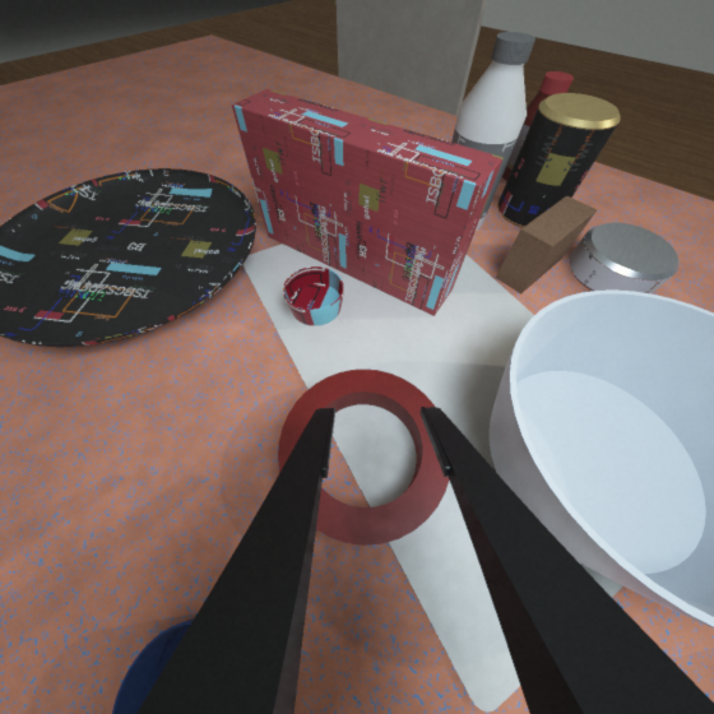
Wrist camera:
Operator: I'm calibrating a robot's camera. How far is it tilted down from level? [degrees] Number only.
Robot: 58
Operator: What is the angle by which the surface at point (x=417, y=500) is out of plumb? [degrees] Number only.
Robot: 90
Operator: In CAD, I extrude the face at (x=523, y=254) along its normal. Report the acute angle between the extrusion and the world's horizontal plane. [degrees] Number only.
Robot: 0
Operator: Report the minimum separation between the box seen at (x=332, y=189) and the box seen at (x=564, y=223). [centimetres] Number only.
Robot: 5.4
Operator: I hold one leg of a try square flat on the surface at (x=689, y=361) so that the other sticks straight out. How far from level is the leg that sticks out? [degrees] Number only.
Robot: 13
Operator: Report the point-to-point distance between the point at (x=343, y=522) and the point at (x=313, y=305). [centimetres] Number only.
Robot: 18.6
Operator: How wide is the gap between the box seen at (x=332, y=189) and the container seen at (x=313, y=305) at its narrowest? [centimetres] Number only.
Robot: 2.5
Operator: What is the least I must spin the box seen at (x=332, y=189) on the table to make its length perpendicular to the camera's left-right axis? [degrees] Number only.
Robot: 57
